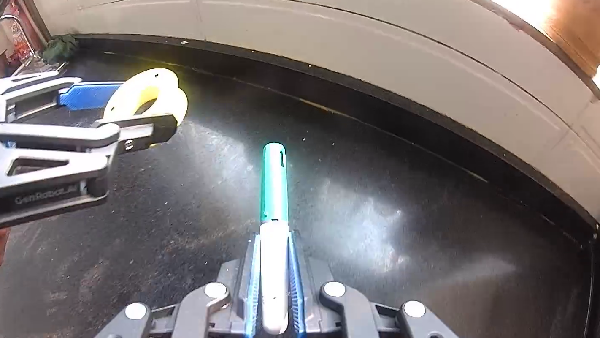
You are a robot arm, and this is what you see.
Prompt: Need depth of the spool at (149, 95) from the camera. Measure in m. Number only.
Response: 0.163

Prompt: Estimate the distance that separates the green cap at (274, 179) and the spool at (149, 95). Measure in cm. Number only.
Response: 11.1

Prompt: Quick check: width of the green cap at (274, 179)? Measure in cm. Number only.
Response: 1.4

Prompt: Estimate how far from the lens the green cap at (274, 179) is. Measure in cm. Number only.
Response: 13.5

